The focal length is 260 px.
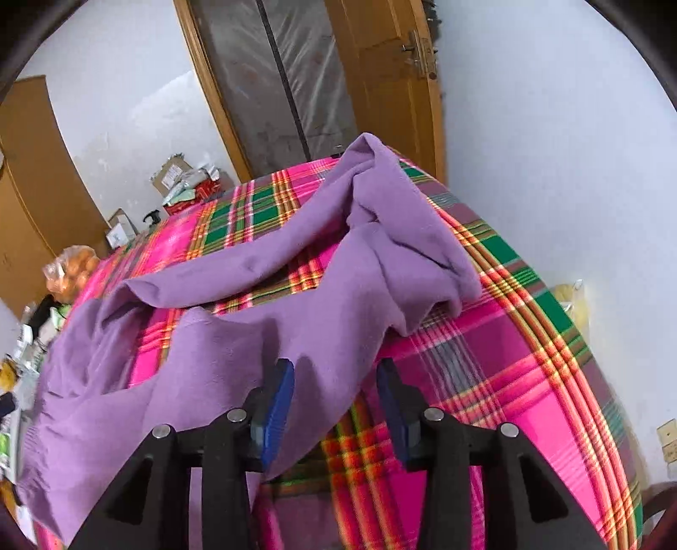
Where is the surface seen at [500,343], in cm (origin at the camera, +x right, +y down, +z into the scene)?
(10.7, 3.0, 14.2)

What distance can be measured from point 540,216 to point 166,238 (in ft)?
3.530

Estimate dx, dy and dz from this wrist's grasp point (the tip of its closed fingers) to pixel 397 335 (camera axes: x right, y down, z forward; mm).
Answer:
(40, -11, 38)

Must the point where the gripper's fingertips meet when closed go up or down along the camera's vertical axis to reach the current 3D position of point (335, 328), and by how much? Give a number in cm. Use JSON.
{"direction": "up", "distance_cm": 2.1}

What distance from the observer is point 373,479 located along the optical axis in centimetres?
11.0

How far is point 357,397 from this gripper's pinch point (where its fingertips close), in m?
0.029

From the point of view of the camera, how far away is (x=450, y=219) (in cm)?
24.0

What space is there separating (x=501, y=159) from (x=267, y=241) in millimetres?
965

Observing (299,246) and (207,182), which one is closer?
(299,246)

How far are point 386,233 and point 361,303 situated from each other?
0.059 metres

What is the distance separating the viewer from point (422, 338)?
0.161m

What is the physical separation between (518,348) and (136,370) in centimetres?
32.8

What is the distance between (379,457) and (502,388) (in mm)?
82

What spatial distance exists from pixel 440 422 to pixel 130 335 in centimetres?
28.5

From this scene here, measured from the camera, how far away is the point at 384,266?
0.147 metres

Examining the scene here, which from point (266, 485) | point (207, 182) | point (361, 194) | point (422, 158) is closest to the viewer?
point (266, 485)

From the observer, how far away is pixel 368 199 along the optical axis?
0.180 meters

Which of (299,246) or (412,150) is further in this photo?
(412,150)

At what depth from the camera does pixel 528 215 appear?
0.726 metres

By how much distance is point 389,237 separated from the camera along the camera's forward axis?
6.42 inches

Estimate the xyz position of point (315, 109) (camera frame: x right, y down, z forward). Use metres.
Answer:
(-0.140, -1.256, 1.409)

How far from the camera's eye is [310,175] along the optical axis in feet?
1.314

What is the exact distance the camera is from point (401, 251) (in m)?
0.155

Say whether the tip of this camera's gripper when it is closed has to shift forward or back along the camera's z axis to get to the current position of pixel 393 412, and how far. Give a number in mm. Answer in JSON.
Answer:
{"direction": "back", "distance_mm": 44}

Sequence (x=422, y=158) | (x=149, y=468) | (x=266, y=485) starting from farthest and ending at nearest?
1. (x=422, y=158)
2. (x=266, y=485)
3. (x=149, y=468)

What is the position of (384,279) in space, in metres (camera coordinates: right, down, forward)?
(0.027, -0.009, 0.141)

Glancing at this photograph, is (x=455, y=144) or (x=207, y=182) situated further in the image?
(x=207, y=182)
